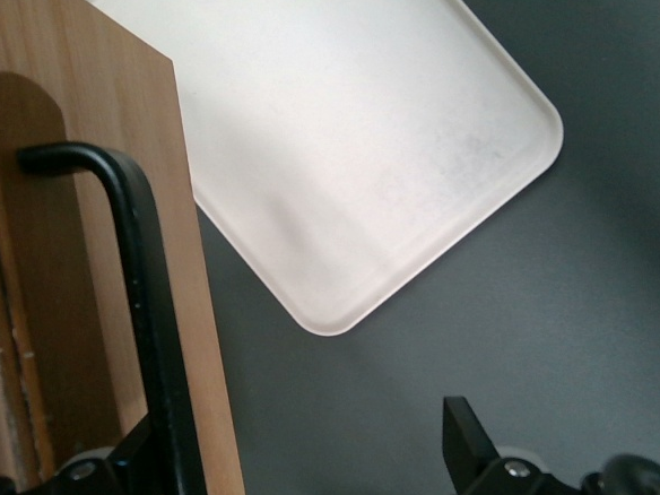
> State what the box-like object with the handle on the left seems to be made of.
It seems to be made of wood or a wood-like board.
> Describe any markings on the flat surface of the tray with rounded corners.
It has faint greyish smudges, mostly towards its right-hand corner.
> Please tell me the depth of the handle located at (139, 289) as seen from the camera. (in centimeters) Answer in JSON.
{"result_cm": 11.5}
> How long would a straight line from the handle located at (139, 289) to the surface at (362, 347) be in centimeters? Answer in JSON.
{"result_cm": 29.2}
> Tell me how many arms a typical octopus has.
A typical octopus has eight arms.
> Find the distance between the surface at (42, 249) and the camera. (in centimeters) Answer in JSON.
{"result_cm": 13.1}
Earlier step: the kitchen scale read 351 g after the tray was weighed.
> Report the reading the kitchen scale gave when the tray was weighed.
351 g
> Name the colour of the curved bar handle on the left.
Black
